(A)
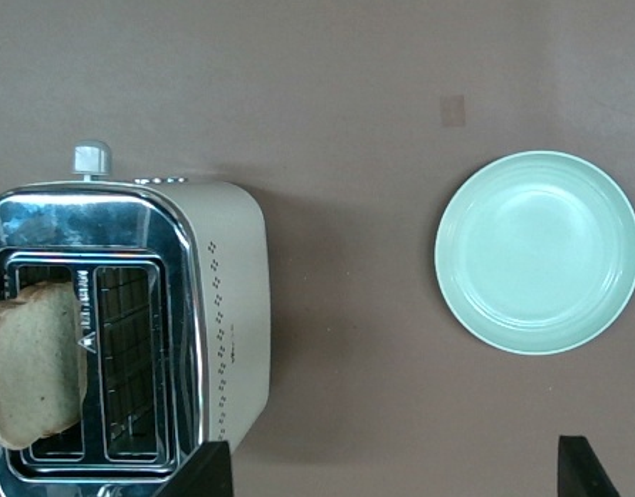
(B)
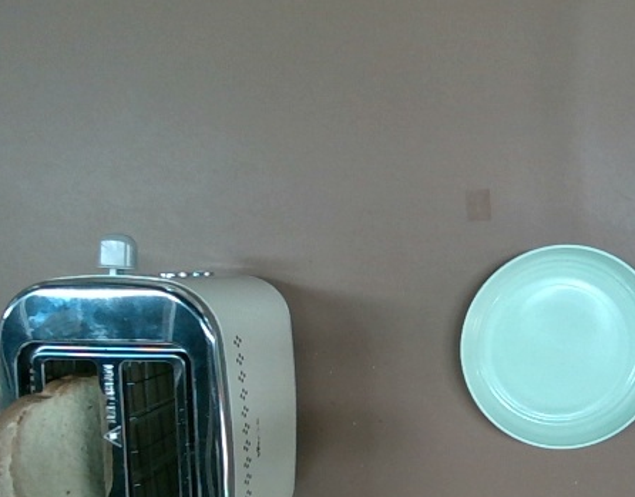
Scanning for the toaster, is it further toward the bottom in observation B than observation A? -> yes
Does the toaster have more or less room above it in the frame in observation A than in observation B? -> less
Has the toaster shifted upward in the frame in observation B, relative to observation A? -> no
